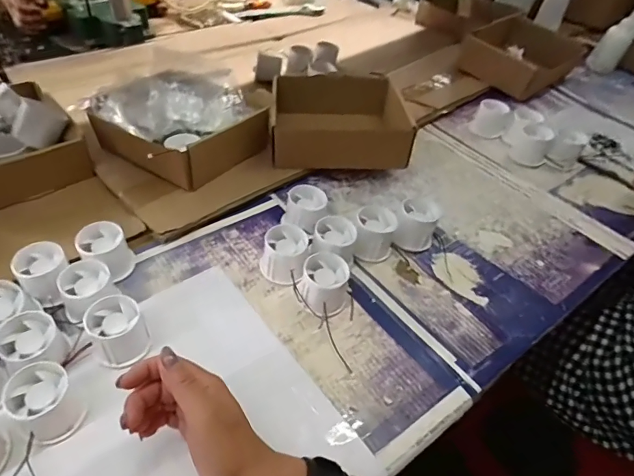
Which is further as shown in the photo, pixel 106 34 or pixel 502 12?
pixel 502 12

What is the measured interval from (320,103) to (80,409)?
26.91 inches

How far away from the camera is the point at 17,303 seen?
0.401 metres

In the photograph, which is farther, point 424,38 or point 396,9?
point 396,9

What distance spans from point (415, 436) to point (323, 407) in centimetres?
9.0

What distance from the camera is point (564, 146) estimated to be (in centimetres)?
74.2

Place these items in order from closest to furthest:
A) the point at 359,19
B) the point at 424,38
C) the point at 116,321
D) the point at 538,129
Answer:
the point at 116,321 < the point at 538,129 < the point at 424,38 < the point at 359,19

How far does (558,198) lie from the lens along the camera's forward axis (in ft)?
2.365

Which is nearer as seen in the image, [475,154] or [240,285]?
[240,285]

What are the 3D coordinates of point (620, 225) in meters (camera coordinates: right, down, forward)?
(0.447, -0.016, 0.676)

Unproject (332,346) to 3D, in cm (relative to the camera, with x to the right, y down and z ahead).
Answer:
(1.6, 11.8, 46.2)

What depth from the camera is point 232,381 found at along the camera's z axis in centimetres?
43.0

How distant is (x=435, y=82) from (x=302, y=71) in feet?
1.006

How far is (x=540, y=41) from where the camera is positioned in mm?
1000

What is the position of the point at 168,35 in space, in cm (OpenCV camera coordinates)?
(-35.8, -48.4, 103.1)

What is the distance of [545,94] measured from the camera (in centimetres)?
97.8

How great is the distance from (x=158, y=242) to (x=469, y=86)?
0.754m

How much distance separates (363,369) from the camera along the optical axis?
17.72 inches

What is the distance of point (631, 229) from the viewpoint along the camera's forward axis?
0.679 metres

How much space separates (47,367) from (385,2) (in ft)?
4.431

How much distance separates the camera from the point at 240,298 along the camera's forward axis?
1.603 ft

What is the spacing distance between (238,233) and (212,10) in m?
0.803

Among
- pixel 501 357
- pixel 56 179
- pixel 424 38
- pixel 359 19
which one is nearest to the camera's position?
pixel 501 357
